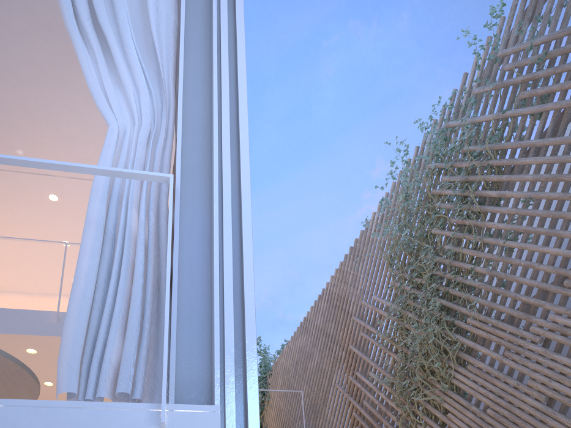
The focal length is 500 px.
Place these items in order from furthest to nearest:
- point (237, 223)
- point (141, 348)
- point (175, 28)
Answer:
point (175, 28) → point (237, 223) → point (141, 348)

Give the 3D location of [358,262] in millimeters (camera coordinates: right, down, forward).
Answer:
(653, 412, 4679)

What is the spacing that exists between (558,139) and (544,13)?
785mm

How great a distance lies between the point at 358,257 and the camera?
185 inches

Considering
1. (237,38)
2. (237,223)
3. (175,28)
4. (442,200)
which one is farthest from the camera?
(442,200)

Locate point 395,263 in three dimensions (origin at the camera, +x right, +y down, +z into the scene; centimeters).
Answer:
(83, 36, 397)

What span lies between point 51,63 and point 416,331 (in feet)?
8.28

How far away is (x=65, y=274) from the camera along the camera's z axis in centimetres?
428

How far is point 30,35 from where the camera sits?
9.72 ft

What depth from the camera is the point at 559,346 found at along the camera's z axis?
2.32 metres

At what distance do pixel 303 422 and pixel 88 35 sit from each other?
4442 mm

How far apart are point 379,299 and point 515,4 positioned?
6.05 feet

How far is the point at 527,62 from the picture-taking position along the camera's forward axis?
10.2 feet

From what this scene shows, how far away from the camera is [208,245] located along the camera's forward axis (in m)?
1.15

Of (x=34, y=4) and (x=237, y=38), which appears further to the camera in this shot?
(x=34, y=4)

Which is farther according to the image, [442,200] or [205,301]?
[442,200]

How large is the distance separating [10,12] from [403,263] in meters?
2.59

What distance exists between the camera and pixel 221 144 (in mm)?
1267

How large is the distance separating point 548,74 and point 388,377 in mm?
1923

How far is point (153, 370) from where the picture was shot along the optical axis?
1006 millimetres

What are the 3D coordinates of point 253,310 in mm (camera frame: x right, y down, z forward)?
(-61, 175, 978)

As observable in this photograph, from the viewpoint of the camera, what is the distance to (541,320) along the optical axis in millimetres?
2402

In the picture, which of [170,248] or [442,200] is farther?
[442,200]
